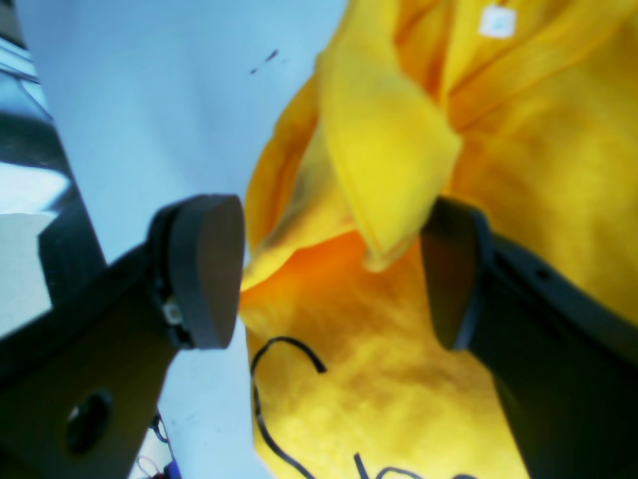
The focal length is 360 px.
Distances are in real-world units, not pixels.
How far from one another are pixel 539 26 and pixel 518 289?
0.122 meters

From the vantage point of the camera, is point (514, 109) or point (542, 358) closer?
point (542, 358)

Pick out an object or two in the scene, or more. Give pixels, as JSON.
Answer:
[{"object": "t-shirt", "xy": [388, 165]}, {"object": "white tag", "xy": [497, 20]}]

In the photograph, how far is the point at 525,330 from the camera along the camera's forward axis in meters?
0.071

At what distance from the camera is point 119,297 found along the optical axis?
7.2 cm

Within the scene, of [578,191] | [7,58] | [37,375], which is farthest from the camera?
[7,58]

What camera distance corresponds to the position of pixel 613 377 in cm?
5.3

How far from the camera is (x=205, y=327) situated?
8.9 cm

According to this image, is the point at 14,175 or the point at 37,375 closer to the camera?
the point at 37,375

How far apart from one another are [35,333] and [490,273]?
87 millimetres

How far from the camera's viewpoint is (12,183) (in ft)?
2.737

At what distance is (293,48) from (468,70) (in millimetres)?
118

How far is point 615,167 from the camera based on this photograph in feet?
0.427

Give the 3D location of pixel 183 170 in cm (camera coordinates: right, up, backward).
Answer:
(-9.1, 4.6, -24.8)

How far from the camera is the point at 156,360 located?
0.084 metres

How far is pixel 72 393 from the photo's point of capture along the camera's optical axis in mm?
61

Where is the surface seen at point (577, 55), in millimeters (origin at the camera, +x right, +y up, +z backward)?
(100, 72, -138)

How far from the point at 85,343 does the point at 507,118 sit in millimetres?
156
